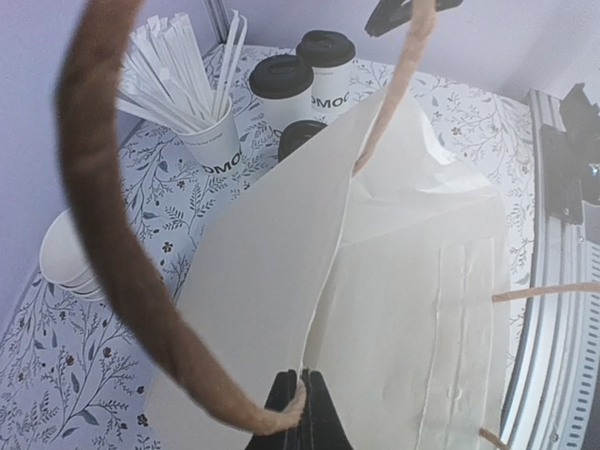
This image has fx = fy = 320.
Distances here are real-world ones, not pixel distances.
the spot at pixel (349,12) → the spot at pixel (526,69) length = 0.38 meters
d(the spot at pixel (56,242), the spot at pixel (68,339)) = 0.20 meters
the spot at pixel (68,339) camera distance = 0.37 meters
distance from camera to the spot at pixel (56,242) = 0.27 meters
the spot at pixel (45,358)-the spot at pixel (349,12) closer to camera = the spot at pixel (45,358)
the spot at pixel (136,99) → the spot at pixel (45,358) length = 0.40 meters
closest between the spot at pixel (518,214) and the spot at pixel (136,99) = the spot at pixel (136,99)
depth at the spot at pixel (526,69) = 0.49 meters
